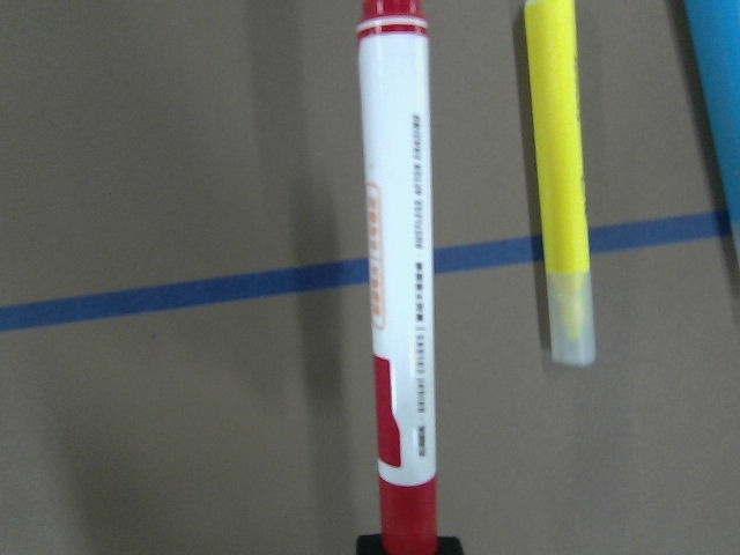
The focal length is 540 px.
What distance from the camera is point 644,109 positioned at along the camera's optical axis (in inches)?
7.54

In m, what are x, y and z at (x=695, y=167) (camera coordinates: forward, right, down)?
(0.195, 0.119, -0.041)

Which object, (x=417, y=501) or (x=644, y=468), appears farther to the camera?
(x=644, y=468)

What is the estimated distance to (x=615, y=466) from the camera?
221 mm

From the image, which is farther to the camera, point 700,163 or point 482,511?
point 482,511

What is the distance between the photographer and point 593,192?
0.198m

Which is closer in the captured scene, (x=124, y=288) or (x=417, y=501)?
(x=417, y=501)

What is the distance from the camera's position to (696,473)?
0.221 metres

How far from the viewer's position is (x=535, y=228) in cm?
20.0

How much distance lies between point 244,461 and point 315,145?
130 millimetres

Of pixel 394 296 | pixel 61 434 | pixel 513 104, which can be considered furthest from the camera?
pixel 61 434

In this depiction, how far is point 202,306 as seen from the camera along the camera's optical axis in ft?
0.678

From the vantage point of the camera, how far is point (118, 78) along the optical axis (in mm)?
190

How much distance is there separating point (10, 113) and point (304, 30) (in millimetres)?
110

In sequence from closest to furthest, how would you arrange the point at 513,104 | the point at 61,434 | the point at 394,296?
the point at 394,296
the point at 513,104
the point at 61,434

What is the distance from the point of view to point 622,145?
0.194 meters

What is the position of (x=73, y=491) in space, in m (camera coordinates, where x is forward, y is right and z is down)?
(0.222, -0.123, 0.088)

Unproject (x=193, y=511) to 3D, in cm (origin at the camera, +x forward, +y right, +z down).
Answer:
(22.6, -7.4, 9.8)

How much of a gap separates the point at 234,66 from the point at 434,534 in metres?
0.163

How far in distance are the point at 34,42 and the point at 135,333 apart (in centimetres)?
11.0

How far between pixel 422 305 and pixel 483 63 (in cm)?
11.2

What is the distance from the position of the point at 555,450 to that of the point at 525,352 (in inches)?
1.76

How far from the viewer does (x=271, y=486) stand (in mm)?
223
